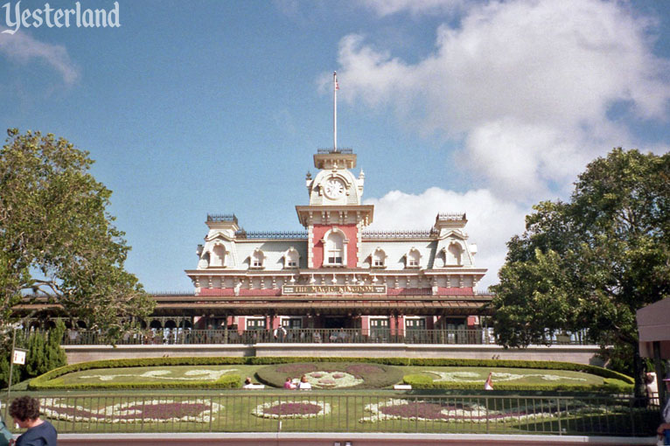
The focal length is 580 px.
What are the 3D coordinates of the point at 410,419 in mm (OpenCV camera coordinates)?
(2149, 5578, 16344)

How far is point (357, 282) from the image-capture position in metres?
52.1

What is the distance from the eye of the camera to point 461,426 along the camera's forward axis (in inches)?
650

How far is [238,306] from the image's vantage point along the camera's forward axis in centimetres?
4188

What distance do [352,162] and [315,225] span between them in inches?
283

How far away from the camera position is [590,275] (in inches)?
941

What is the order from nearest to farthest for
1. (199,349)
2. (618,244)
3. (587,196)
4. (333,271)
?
(618,244), (587,196), (199,349), (333,271)

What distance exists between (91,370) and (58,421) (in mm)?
18096

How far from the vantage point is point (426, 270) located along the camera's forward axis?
53.6 meters

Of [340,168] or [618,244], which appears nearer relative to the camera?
[618,244]

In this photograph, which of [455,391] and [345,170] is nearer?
[455,391]

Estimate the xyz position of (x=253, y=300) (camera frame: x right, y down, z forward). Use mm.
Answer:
(-6459, 6113, 45438)

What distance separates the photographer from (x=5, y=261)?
25.7m

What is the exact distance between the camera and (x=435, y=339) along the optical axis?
37.3 metres

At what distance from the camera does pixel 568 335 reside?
32.6 metres

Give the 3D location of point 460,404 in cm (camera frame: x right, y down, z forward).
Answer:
(453, 655, 2077)

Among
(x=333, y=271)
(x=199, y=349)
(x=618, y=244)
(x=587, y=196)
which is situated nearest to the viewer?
(x=618, y=244)

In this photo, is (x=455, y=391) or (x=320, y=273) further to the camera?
(x=320, y=273)

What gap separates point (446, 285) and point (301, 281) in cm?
1356

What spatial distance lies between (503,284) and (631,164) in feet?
27.5

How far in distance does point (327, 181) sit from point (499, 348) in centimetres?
2488

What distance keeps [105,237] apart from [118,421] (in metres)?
15.6

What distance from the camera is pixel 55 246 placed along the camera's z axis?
27578mm
